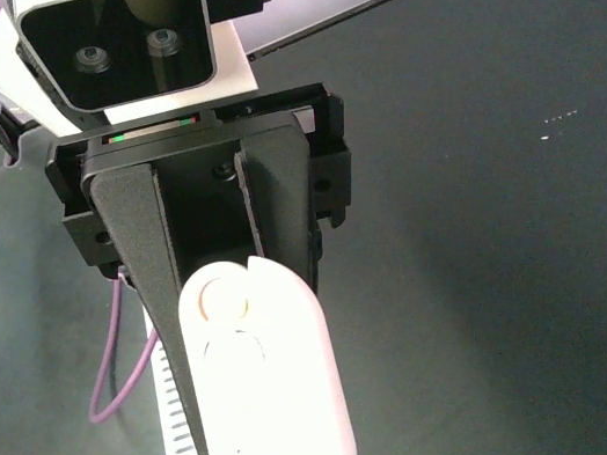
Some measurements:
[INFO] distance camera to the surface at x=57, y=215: 60.5 centimetres
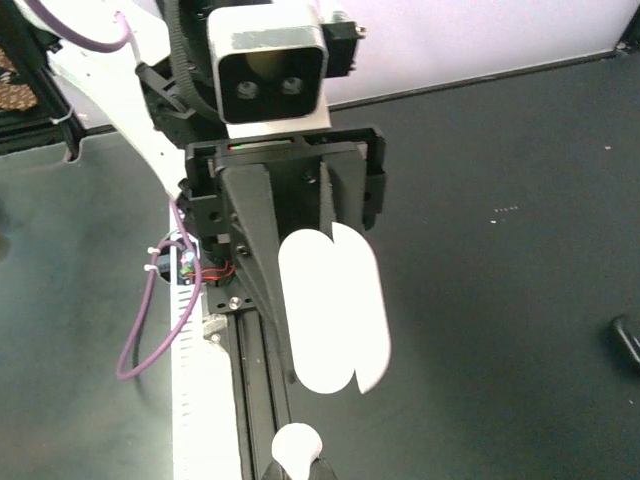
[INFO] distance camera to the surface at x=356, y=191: 19.7 centimetres
